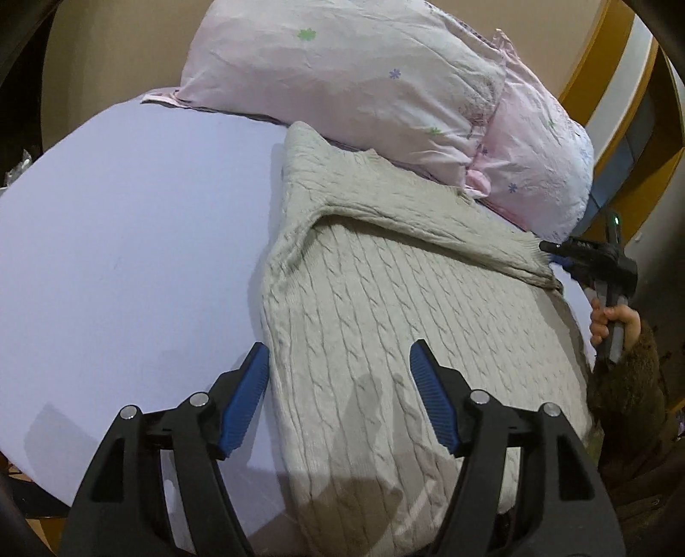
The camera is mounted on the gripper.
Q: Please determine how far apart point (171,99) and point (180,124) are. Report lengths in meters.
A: 0.11 m
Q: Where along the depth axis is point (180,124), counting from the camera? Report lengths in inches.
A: 9 in
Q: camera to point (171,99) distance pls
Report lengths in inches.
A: 10 in
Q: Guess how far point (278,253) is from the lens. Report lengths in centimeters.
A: 14 cm
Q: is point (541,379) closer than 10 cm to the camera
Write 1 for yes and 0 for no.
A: 0
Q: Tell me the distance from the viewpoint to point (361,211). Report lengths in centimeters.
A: 20 cm
